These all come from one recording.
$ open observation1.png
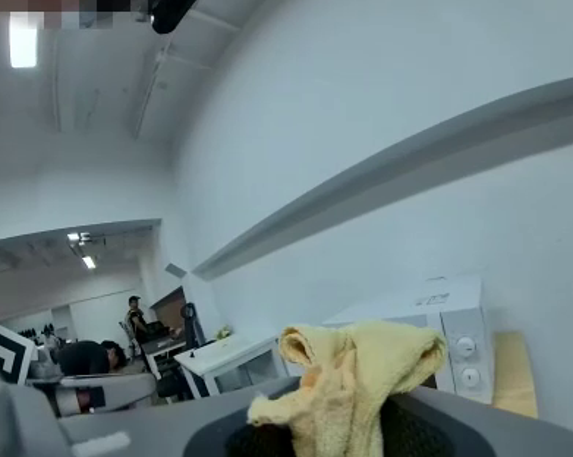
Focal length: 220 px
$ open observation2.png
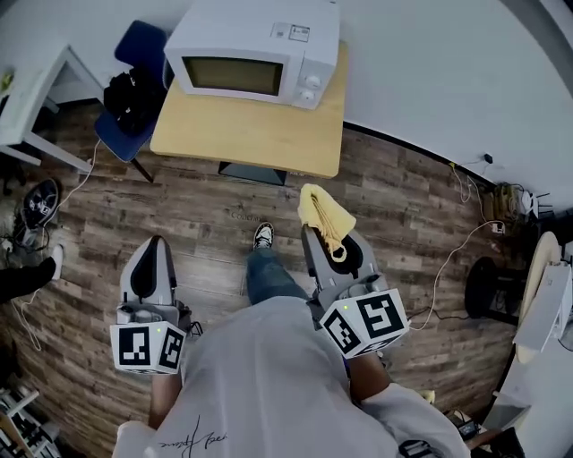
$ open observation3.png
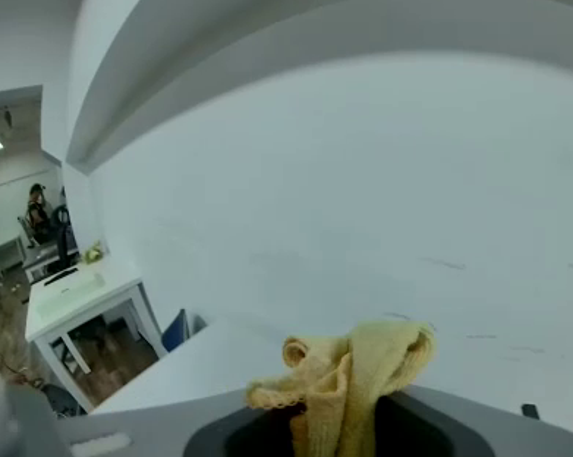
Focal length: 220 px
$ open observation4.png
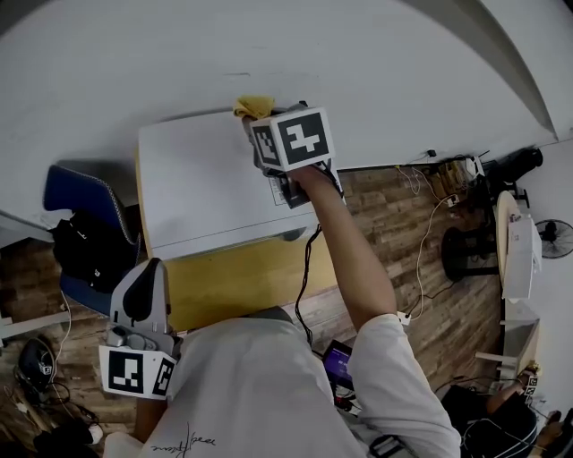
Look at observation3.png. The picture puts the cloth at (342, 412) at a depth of 6.5 cm.
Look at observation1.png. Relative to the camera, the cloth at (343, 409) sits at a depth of 6.4 cm.
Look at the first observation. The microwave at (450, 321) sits 32.8 cm from the camera.
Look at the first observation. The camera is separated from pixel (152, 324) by 369.4 cm.
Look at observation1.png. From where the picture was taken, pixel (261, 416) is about 6.0 cm away.
